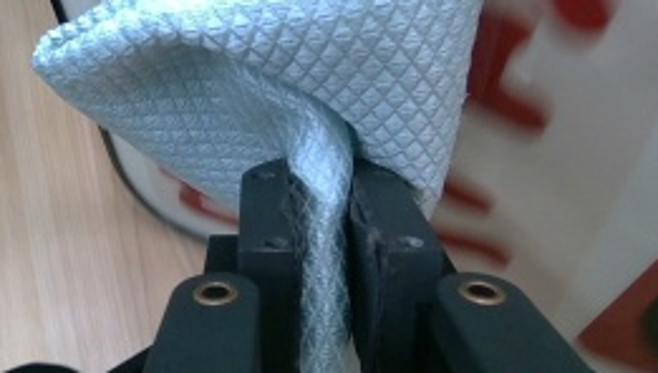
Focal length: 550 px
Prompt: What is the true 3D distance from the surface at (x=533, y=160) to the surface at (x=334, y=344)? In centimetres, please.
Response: 5.1cm

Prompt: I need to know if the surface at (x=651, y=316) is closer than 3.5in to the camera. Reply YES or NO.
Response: NO

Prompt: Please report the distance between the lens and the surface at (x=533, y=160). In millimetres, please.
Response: 105mm

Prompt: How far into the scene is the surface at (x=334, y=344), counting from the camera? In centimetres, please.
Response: 8.5cm

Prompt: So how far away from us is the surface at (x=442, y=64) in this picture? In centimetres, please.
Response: 7.9cm

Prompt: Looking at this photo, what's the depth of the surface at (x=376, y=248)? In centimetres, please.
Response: 7.5cm

